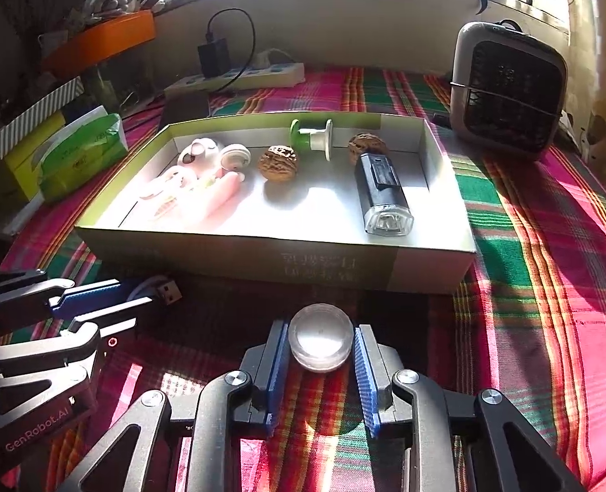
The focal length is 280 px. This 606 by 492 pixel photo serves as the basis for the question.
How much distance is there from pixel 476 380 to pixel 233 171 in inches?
8.47

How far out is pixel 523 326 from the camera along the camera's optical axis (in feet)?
0.37

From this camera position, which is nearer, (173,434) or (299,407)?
(173,434)

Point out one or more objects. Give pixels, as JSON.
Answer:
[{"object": "clear round plastic lid", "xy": [320, 343]}]

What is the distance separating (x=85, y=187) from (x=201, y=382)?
29.4cm

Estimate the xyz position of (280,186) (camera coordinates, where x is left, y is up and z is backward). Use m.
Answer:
(0.016, 0.044, -0.204)

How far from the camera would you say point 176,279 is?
158mm

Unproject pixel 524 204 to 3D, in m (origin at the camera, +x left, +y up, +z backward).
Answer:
(-0.181, 0.036, -0.176)

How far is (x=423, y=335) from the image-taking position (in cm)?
12.2

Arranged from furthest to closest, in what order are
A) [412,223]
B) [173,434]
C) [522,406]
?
1. [412,223]
2. [522,406]
3. [173,434]

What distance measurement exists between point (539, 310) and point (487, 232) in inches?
2.57

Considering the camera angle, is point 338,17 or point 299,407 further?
point 338,17

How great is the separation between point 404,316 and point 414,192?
0.10 m

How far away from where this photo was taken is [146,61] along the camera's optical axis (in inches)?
18.23

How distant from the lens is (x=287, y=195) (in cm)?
19.6

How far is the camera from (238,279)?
0.15 m

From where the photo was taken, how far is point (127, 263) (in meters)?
0.16

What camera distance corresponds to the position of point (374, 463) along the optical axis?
0.283ft
